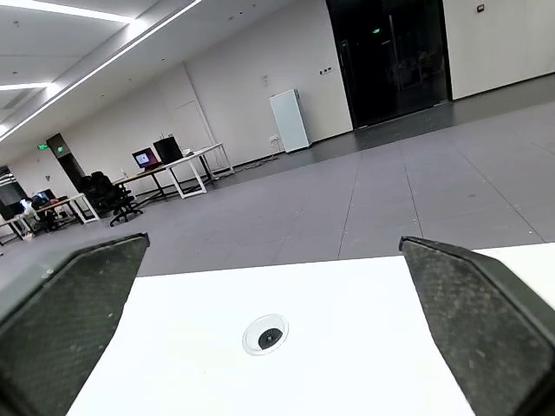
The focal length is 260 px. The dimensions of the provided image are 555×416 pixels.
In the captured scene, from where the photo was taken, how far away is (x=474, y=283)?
62 mm

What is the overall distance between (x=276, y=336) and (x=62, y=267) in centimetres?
26.9

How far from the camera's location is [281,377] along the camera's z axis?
0.827 ft

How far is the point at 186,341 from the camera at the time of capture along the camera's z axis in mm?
345

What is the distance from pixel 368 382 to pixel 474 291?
200mm

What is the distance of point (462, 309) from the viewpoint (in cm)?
6.6

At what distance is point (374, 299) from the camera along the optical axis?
29.8 centimetres

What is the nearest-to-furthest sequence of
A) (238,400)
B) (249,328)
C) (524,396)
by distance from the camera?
(524,396), (238,400), (249,328)

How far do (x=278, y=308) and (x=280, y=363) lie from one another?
0.079 m

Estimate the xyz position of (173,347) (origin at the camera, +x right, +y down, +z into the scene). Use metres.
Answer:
(-0.134, 0.161, 0.343)

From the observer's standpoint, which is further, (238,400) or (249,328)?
(249,328)

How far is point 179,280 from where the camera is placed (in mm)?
503

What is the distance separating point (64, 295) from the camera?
2.39 inches

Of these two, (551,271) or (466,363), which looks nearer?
(466,363)

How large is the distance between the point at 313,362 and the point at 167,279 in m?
0.371

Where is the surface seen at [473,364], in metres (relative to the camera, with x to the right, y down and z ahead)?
(0.047, 0.033, 0.062)

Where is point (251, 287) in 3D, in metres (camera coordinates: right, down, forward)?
(-0.037, 0.098, 0.401)

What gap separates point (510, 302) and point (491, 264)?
12 mm

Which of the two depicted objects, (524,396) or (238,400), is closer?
(524,396)

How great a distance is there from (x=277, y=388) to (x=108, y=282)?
0.222 m

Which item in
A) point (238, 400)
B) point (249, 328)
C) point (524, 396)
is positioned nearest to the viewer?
point (524, 396)

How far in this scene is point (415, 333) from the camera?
9.68 inches

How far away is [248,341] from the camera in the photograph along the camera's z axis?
0.306 meters
